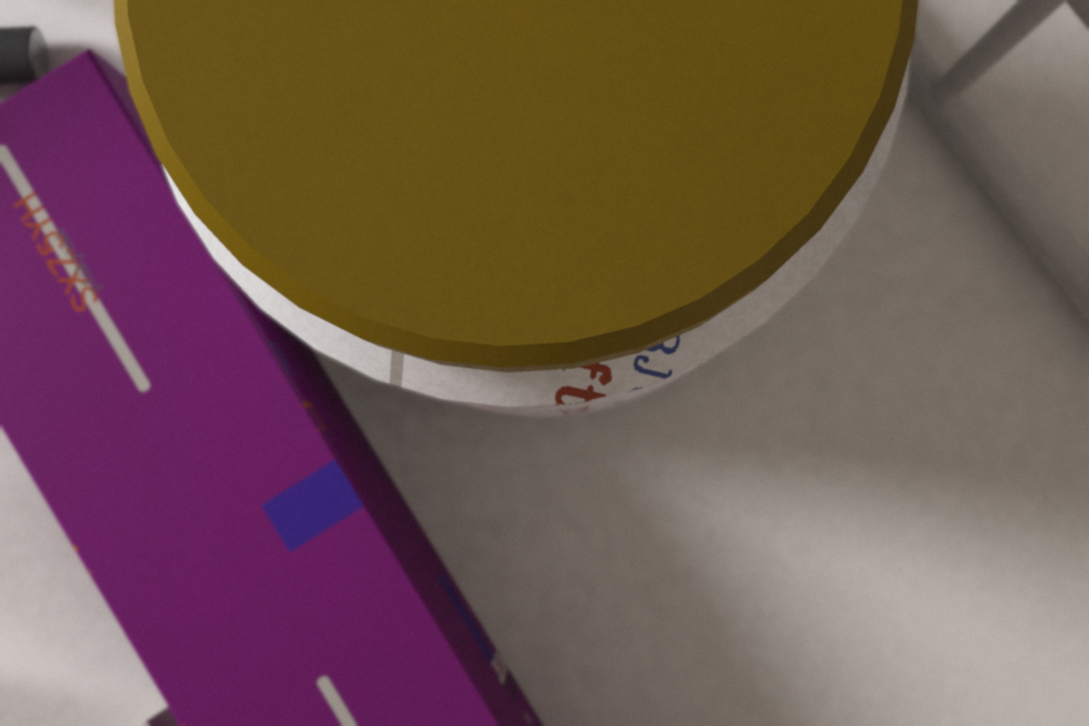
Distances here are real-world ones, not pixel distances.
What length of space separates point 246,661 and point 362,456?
41 millimetres

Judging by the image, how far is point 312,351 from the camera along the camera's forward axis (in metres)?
0.259

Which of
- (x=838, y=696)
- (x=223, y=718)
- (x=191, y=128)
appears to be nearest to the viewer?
(x=191, y=128)

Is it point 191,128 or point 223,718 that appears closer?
point 191,128

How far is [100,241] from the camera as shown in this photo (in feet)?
0.729

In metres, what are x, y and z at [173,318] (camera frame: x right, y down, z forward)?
(-0.059, -0.007, 0.221)

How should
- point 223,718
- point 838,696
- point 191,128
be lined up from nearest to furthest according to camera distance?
point 191,128 → point 223,718 → point 838,696

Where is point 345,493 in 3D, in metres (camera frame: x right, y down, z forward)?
(-0.031, 0.021, 0.219)

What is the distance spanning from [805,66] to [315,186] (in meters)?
0.049

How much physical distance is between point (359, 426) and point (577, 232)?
0.434 ft

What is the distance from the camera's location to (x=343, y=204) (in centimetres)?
13.5

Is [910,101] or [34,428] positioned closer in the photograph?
[34,428]

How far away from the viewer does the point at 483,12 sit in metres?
0.136

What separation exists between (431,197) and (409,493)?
0.131 meters

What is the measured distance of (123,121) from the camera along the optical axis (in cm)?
22.3

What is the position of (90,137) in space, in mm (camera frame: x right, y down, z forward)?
(-73, -36, 223)

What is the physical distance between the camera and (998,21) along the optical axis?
8.36 inches

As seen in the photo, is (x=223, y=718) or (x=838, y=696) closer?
(x=223, y=718)

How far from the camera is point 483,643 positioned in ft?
0.807

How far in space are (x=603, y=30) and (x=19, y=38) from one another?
0.525ft

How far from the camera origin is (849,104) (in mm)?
135

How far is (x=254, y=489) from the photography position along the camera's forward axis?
0.219 meters
